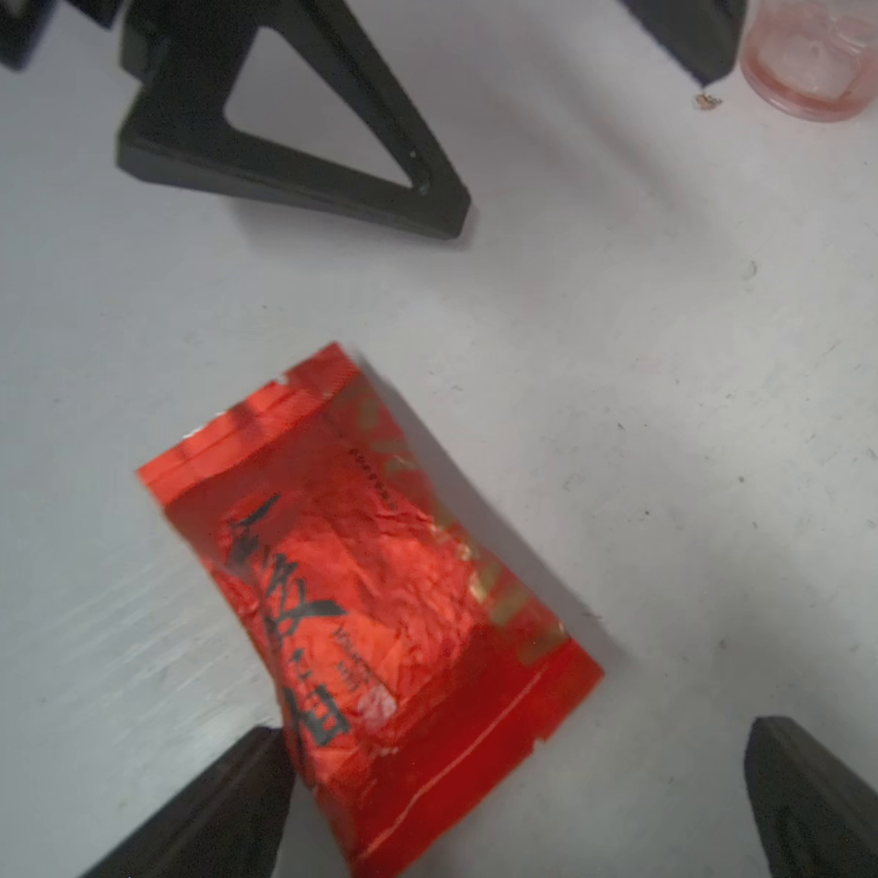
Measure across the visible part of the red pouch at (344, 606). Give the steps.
Actual size ≈ 9.5 cm
Edges: (201, 429), (491, 789)
Apparent size = sqrt((491 - 201)^2 + (789 - 429)^2) = 462 px
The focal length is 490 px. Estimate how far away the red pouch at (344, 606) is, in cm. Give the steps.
Depth = focal length * actual size / apparent size = 490 * 9.5 / 462 = 10.1 cm
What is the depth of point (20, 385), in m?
0.127
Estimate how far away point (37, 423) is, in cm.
12.4
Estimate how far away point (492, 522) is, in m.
0.124
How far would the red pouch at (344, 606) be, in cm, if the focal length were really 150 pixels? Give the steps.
Depth = focal length * actual size / apparent size = 150 * 9.5 / 462 = 3.1 cm
